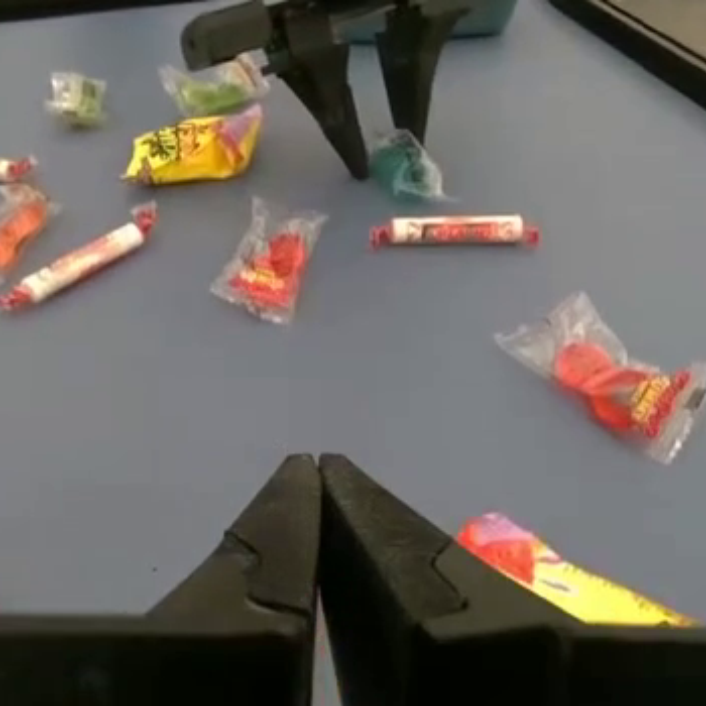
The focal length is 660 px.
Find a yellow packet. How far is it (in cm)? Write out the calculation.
Location: (200, 150)
Edges: (129, 164), (257, 138)
Size in pixels = sqrt((257 - 129)^2 + (164 - 138)^2) = 131 px
Real size ≈ 7.3 cm
Depth = focal length * real size / size in pixels = 660 * 7.3 / 131 = 36.8 cm
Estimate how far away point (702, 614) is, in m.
0.193
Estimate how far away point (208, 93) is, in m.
0.423
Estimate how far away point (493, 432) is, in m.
0.241
